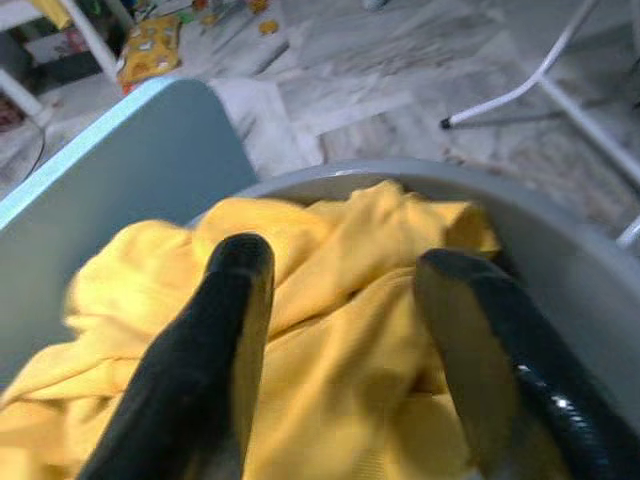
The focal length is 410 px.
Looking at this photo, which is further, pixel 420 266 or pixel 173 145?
pixel 173 145

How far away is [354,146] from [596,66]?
67.5 centimetres

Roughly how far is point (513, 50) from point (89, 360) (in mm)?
1323

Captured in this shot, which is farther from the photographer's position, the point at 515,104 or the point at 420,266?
the point at 515,104

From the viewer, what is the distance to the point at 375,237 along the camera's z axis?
184mm

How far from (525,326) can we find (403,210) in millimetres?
146

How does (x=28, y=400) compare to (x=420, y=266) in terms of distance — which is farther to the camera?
(x=28, y=400)

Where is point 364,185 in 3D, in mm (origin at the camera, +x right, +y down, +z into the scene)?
(27, -36, 266)

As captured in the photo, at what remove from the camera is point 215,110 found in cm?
32.5

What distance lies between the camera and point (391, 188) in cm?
22.2

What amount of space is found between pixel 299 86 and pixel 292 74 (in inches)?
2.99

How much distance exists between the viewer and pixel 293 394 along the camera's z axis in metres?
0.123

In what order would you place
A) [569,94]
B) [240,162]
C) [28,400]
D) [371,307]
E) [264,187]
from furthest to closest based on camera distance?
1. [569,94]
2. [240,162]
3. [264,187]
4. [28,400]
5. [371,307]

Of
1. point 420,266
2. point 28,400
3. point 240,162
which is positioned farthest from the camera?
point 240,162

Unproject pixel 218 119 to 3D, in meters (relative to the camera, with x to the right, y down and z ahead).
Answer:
(-0.085, -0.098, 0.329)

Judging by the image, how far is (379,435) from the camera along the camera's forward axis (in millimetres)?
124

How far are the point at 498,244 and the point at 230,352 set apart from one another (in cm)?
22.6

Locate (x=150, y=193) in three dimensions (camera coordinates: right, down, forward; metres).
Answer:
(-0.125, -0.034, 0.294)

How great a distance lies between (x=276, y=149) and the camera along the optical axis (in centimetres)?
114.0

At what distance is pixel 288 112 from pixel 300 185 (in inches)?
39.67

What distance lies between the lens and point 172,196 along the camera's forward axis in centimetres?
30.9

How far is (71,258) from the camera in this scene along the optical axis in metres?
0.257

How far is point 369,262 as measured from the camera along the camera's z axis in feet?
0.544
